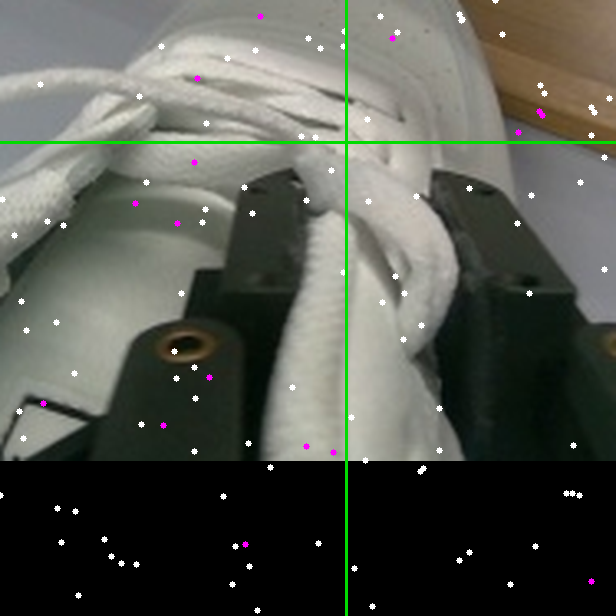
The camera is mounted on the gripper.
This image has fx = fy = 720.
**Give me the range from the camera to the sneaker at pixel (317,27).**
~0.157 m

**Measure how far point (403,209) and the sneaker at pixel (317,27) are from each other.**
~0.076 m

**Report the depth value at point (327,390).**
~0.073 m

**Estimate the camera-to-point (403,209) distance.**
~0.095 m

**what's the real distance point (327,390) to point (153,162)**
~0.058 m

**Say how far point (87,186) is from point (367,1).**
~0.087 m

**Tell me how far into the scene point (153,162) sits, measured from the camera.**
~0.116 m

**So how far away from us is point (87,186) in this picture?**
~0.117 m

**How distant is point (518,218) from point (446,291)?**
~0.015 m

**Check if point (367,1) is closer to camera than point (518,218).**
No

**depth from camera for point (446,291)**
~0.089 m

